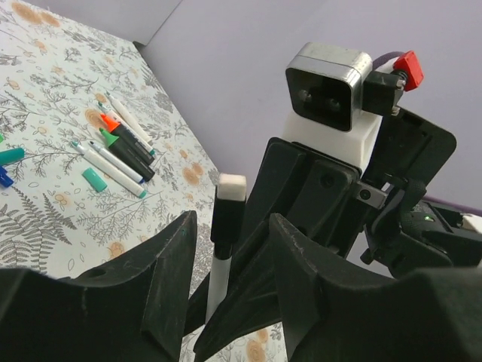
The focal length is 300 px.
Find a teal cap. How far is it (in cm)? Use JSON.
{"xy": [96, 181], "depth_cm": 35.5}
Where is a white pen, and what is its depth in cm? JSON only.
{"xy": [89, 154], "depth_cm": 37.0}
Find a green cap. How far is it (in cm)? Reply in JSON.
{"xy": [111, 139], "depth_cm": 41.4}
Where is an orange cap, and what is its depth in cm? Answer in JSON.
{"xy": [113, 124], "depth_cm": 43.3}
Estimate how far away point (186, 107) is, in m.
0.707
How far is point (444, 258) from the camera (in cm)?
20.9
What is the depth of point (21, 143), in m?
0.314
